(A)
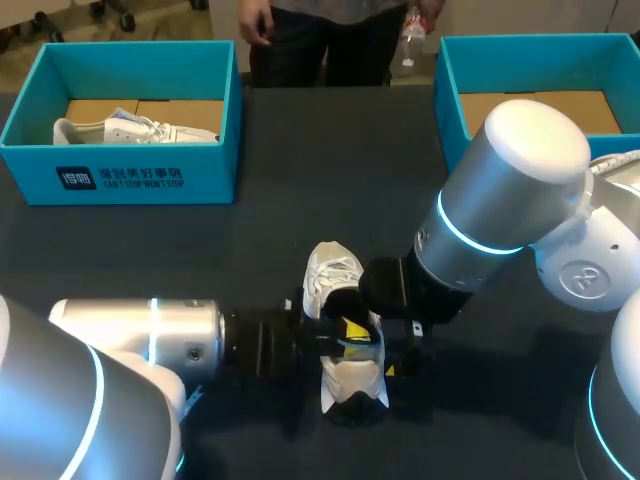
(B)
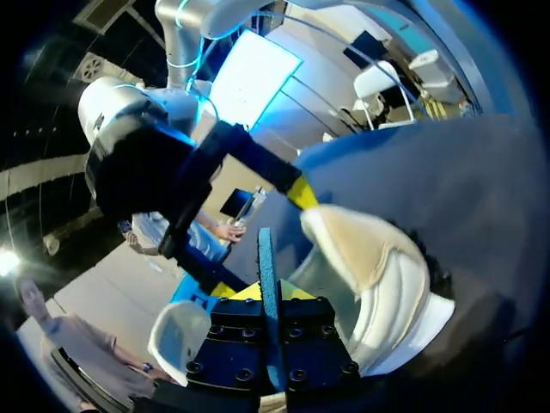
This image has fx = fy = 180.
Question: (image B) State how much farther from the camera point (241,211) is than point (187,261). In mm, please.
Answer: about 1742 millimeters

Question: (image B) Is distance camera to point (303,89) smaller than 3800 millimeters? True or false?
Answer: true

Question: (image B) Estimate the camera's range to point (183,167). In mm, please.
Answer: about 125 millimeters

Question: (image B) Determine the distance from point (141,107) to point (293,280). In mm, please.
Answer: about 210 millimeters

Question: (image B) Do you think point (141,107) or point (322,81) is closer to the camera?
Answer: point (141,107)

